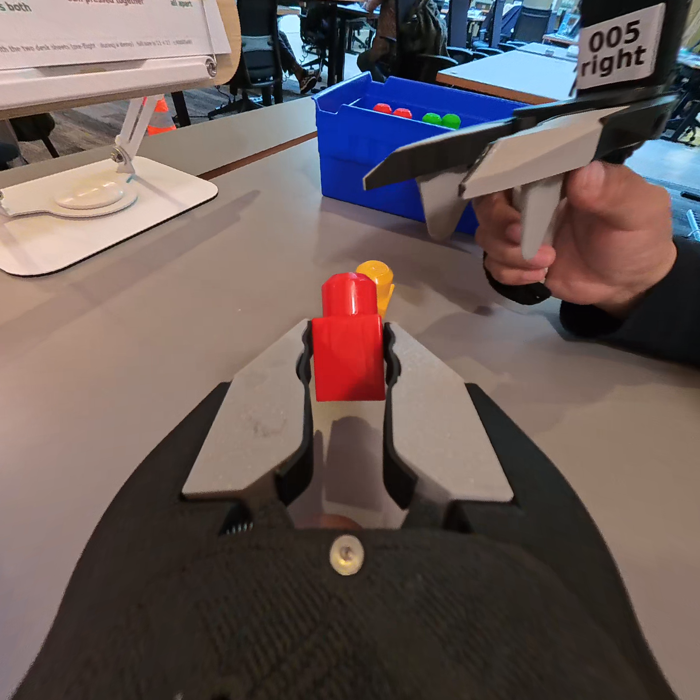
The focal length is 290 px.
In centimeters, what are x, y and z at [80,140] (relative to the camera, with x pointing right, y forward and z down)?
(-202.8, 221.2, -157.8)

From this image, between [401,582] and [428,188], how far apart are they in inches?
7.67

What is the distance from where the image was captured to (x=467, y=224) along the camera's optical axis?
1.169ft

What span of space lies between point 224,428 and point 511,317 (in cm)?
28.0

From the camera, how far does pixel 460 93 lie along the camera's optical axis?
41.9 centimetres

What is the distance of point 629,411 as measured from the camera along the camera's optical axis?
0.735 ft

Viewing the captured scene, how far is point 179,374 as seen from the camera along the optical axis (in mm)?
203

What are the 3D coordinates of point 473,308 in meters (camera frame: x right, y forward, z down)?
(0.118, 0.282, -0.040)

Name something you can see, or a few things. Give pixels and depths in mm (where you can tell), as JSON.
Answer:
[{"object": "red one-stud block", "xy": [347, 356], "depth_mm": 129}, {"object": "yellow block", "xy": [378, 282]}, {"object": "grey tabletop", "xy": [151, 341], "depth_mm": 219}]

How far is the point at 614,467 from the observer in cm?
19.4

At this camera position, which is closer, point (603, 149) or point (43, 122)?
point (603, 149)

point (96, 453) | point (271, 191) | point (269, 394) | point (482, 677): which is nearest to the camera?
point (482, 677)

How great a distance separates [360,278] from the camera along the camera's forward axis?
0.134 m

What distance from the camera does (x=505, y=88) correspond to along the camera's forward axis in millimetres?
1288

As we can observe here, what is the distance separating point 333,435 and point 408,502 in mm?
119

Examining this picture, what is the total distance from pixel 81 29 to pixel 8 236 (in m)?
0.187

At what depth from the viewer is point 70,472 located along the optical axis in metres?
0.159

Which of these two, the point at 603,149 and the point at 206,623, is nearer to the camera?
the point at 206,623
